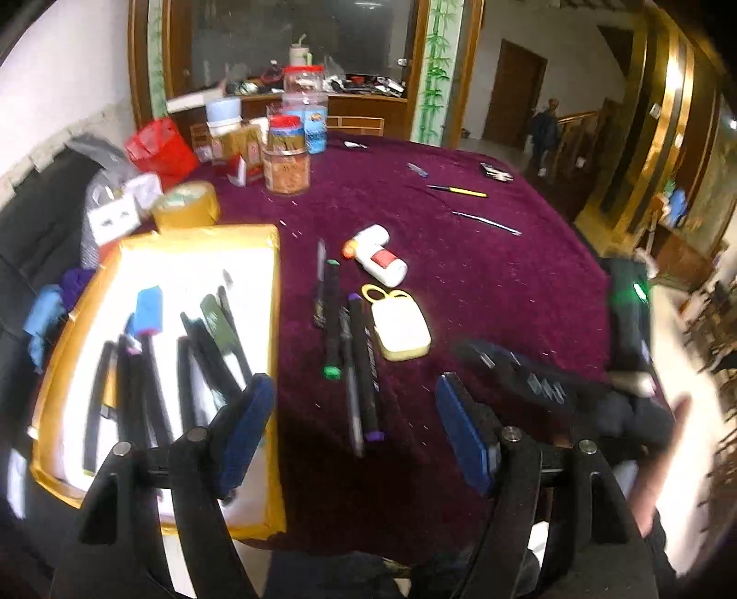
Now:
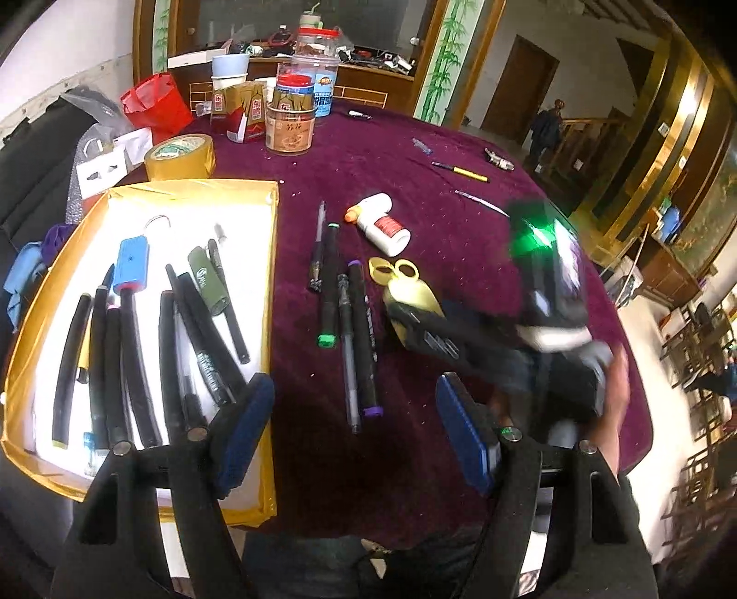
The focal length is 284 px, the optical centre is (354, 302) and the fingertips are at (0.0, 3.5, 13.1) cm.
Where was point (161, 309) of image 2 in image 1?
[178, 353]
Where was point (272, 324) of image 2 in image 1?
[279, 360]
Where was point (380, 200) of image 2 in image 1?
[375, 233]
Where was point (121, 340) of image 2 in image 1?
[143, 381]
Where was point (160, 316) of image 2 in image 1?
[177, 360]
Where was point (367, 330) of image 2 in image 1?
[367, 361]
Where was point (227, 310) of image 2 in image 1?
[236, 350]
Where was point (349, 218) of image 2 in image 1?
[347, 253]
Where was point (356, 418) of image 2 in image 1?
[360, 444]
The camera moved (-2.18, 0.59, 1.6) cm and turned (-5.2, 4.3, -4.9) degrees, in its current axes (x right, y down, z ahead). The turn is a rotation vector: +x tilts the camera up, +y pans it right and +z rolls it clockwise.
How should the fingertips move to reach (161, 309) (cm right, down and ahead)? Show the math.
Same point in image 1: (178, 353)
Lens distortion: large, but it mostly cancels out here
Corrected for the turn = (178, 353) rotated by (5.2, -4.3, 4.9) degrees = (146, 312)
Shift in x = 146 - 161 = -15 px
Pixels from centre = 146 - 354 = -208 px
Depth = (focal length · move right - pixels from centre · move ahead) / shift = (284 · (-2.18) - (-208) · 1.6) / (-15) = (-619.12 - (-332.8)) / (-15) = -286.32 / (-15) = 19.1 cm
Right of the camera ≈ -15.6 cm
Down from the camera ≈ 0.5 cm
From the fingertips = (right, down, depth) - fingertips = (-15.6, 0.5, 19.1) - (0.0, 3.5, 13.1) = (-15.6, -3.0, 6.0) cm
Between the fingers? no
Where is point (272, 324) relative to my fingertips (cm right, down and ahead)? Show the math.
Same point in image 1: (279, 360)
Lens distortion: too large to triangulate
Estimated depth ≈ 23.3 cm
Right of the camera ≈ -6.9 cm
Down from the camera ≈ 1.8 cm
From the fingertips = (right, down, depth) - fingertips = (-6.9, 1.8, 23.3) - (0.0, 3.5, 13.1) = (-6.9, -1.7, 10.2) cm
Between the fingers? no
